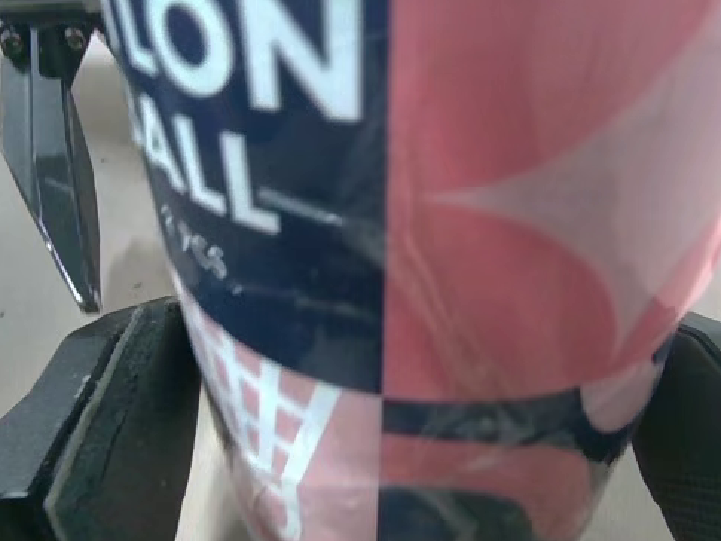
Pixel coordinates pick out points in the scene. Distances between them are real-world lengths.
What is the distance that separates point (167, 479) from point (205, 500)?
29 millimetres

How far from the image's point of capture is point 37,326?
0.427 ft

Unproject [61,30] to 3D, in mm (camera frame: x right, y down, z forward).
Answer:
(-72, -58, 136)

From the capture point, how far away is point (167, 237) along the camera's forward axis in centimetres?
6.2

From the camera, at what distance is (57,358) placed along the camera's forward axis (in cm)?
6.8

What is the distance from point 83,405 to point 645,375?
6.1 centimetres

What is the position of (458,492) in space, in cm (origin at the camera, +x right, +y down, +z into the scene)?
(1.0, 2.2, 5.9)

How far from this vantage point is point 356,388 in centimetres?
5.5

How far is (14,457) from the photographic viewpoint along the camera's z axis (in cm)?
5.6

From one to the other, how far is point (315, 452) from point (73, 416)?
2.6cm

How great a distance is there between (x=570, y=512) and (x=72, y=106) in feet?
0.45

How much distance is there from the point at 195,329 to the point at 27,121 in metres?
0.09

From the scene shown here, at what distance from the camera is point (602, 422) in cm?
6.2

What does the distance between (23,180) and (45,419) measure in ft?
0.27

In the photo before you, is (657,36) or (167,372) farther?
(167,372)

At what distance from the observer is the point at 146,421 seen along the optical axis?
67 mm

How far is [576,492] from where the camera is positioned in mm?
65

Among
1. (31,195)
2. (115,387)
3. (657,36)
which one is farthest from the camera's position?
(31,195)

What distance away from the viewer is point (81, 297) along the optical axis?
0.12 meters

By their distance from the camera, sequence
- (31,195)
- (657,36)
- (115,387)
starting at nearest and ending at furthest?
(657,36) < (115,387) < (31,195)

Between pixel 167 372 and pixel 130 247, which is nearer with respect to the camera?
pixel 167 372

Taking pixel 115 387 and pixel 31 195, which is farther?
pixel 31 195

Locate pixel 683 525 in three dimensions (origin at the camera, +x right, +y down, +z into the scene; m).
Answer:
(0.041, 0.033, 0.075)
